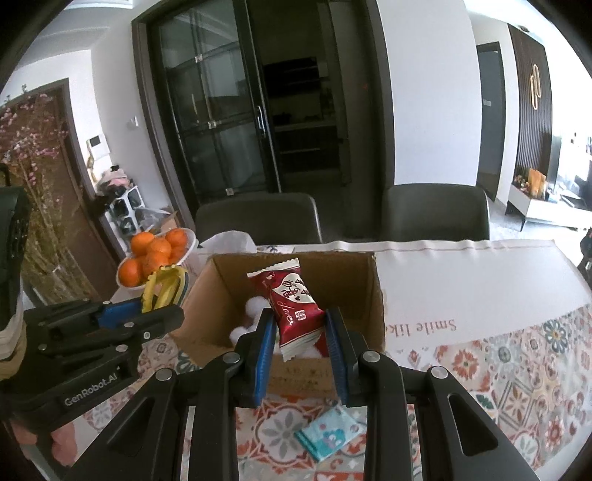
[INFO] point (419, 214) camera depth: 55.3 cm
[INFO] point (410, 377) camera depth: 6.4 cm
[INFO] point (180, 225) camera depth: 164.1 cm
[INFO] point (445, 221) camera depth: 54.3 cm
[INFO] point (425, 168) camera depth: 113.2 cm
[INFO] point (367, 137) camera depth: 129.2 cm
